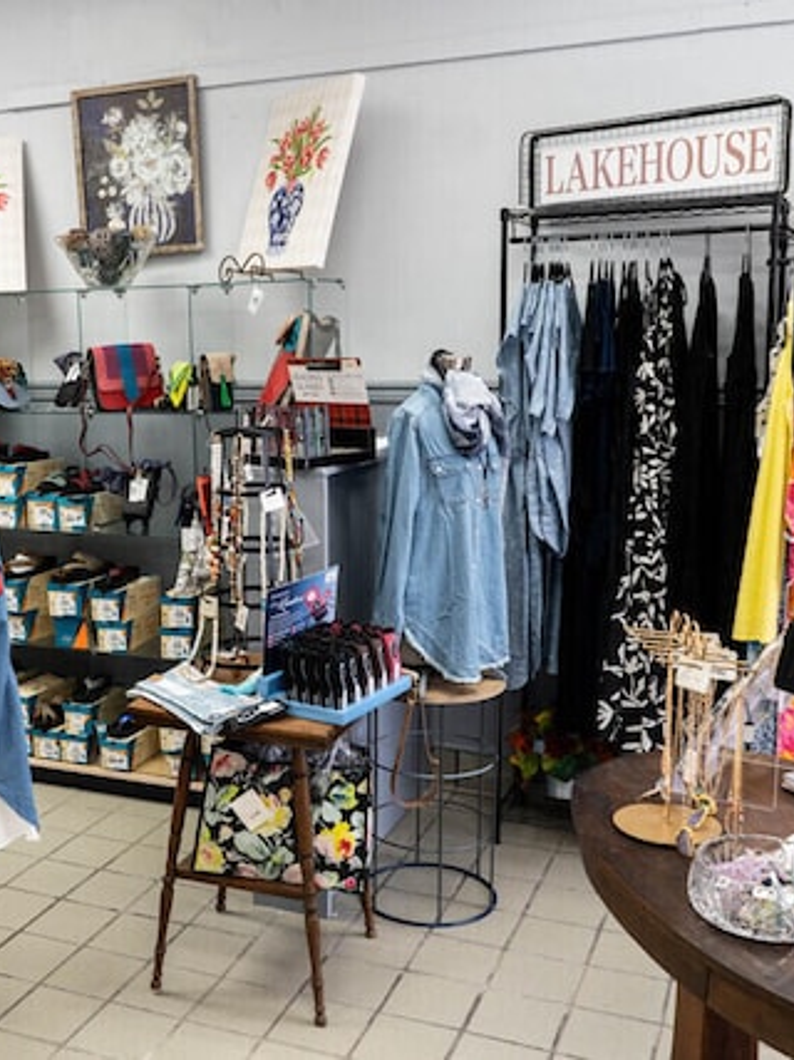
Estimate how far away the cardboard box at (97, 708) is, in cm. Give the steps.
Endpoints: (61, 726), (126, 701)
Real size ≈ 26.8 cm
Size in pixels = √((126 - 61)² + (726 - 701)²) = 70 px
Focal length ≈ 1200 px
Distance from the camera = focal length × real size / size in pixels = 1200 × 26.8 / 70 = 459.4 cm
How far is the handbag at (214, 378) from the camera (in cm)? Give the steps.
Endpoints: (217, 352), (216, 412)
Real size ≈ 21.6 cm
Size in pixels = √((217 - 216)² + (412 - 352)²) = 60 px
Distance from the camera = focal length × real size / size in pixels = 1200 × 21.6 / 60 = 432.0 cm
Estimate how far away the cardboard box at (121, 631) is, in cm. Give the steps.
Endpoints: (94, 640), (158, 632)
Real size ≈ 24.5 cm
Size in pixels = √((158 - 94)² + (640 - 632)²) = 64 px
Distance from the camera = focal length × real size / size in pixels = 1200 × 24.5 / 64 = 459.4 cm
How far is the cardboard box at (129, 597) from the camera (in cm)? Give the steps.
Endpoints: (89, 608), (161, 592)
Real size ≈ 27.7 cm
Size in pixels = √((161 - 89)² + (608 - 592)²) = 74 px
Distance from the camera = focal length × real size / size in pixels = 1200 × 27.7 / 74 = 449.2 cm
